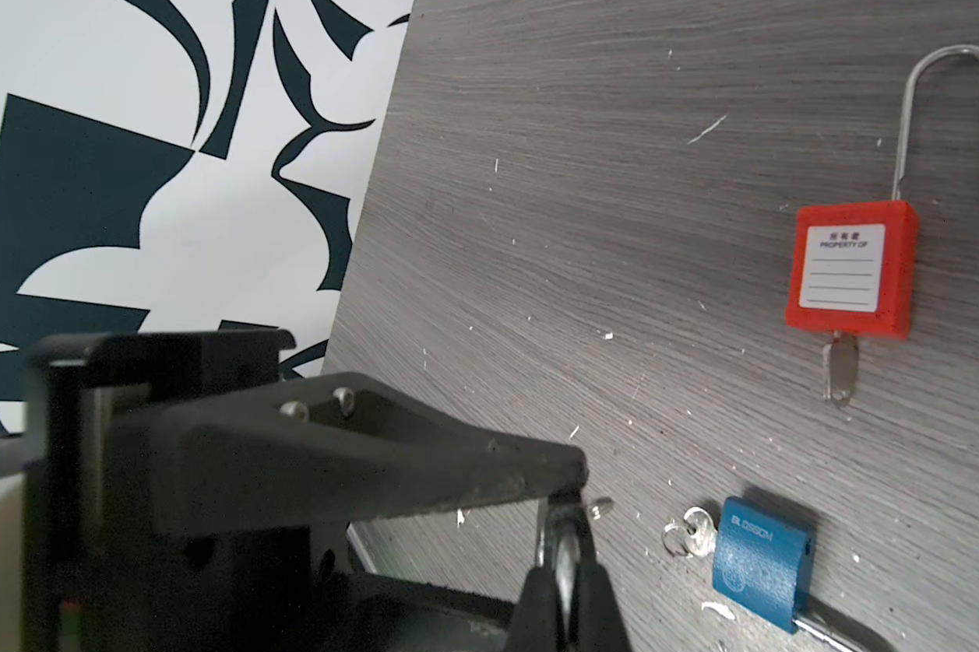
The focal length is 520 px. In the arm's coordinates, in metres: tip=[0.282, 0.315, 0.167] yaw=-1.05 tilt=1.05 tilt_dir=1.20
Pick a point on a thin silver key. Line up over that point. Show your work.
Thin silver key: at (563, 573)
Where the gripper would land: (867, 516)
Error right in the image ≈ 0.006 m (measured parallel to the ground, though from here the point appears left of the landing spot)
Error up in the image ≈ 0.004 m
Image right, in the arm's axes = (cos(yaw), sin(yaw)) = (cos(-1.05), sin(-1.05)) = (0.498, -0.867)
Image up, in the arm's axes = (-sin(yaw), cos(yaw)) = (0.867, 0.498)
Move = error right × image right + error up × image up = 0.006 × (0.498, -0.867) + 0.004 × (0.867, 0.498) = (0.006, -0.003) m
Goal = tip + move = (0.282, 0.315) + (0.006, -0.003) = (0.288, 0.312) m
Length of the move = √(0.006² + (-0.003)²) = 0.007 m
Already lined up (within 0.02 m)? 0.007 < 0.02, so yes
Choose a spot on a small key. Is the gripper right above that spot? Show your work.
Small key: at (844, 373)
Where the gripper would land: (867, 516)
Error right in the image ≈ 0.002 m
Error up in the image ≈ 0.050 m
Image right, in the arm's axes = (cos(yaw), sin(yaw)) = (cos(-1.05), sin(-1.05)) = (0.498, -0.867)
Image up, in the arm's axes = (-sin(yaw), cos(yaw)) = (0.867, 0.498)
Move = error right × image right + error up × image up = 0.002 × (0.498, -0.867) + 0.050 × (0.867, 0.498) = (0.044, 0.023) m
Goal = tip + move = (0.282, 0.315) + (0.044, 0.023) = (0.326, 0.338) m
Length of the move = √(0.044² + 0.023²) = 0.050 m
Lined up (within 0.02 m)? 0.050 ≥ 0.02, so no
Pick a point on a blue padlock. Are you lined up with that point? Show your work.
Blue padlock: at (762, 569)
Where the gripper would land: (867, 516)
Error right in the image ≈ -0.036 m
Error up in the image ≈ -0.020 m
Image right, in the arm's axes = (cos(yaw), sin(yaw)) = (cos(-1.05), sin(-1.05)) = (0.498, -0.867)
Image up, in the arm's axes = (-sin(yaw), cos(yaw)) = (0.867, 0.498)
Move = error right × image right + error up × image up = -0.036 × (0.498, -0.867) + (-0.020) × (0.867, 0.498) = (-0.035, 0.021) m
Goal = tip + move = (0.282, 0.315) + (-0.035, 0.021) = (0.247, 0.336) m
Length of the move = √((-0.035)² + 0.021²) = 0.041 m
Lined up (within 0.02 m)? 0.041 ≥ 0.02, so no
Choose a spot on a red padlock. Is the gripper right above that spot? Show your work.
Red padlock: at (851, 269)
Where the gripper would land: (867, 516)
Error right in the image ≈ 0.015 m (measured parallel to the ground, though from here the point appears left of the landing spot)
Error up in the image ≈ 0.082 m
Image right, in the arm's axes = (cos(yaw), sin(yaw)) = (cos(-1.05), sin(-1.05)) = (0.498, -0.867)
Image up, in the arm's axes = (-sin(yaw), cos(yaw)) = (0.867, 0.498)
Move = error right × image right + error up × image up = 0.015 × (0.498, -0.867) + 0.082 × (0.867, 0.498) = (0.079, 0.028) m
Goal = tip + move = (0.282, 0.315) + (0.079, 0.028) = (0.361, 0.343) m
Length of the move = √(0.079² + 0.028²) = 0.084 m
Lined up (within 0.02 m)? 0.084 ≥ 0.02, so no
